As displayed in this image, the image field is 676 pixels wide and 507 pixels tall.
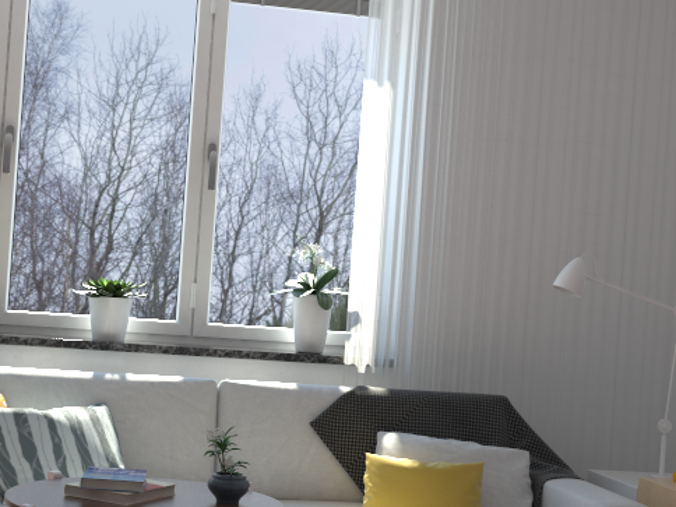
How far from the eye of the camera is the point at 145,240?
15.6 ft

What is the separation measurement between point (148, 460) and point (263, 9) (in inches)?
72.9

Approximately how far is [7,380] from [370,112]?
1636 mm

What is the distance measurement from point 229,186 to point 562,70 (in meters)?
1.34

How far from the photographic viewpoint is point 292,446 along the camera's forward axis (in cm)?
417

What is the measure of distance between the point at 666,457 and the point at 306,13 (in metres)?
2.24

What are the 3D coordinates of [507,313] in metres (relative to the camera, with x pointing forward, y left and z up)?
(4.67, -0.64, -0.23)

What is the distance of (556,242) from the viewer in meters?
4.72

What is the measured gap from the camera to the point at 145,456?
4.06m

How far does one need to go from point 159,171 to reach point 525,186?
140 cm

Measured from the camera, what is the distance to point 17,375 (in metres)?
4.08

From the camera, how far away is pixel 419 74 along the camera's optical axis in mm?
4642

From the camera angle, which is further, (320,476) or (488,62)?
(488,62)

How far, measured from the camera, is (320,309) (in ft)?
15.3

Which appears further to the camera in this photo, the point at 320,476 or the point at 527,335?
the point at 527,335

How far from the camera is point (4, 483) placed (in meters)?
3.67

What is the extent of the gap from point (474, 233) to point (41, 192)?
5.40ft

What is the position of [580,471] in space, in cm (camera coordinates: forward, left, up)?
(472, -92, -83)

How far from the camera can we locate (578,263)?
428 centimetres

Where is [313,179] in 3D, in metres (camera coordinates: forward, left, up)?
(4.89, 0.10, 0.29)

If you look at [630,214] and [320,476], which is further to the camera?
[630,214]
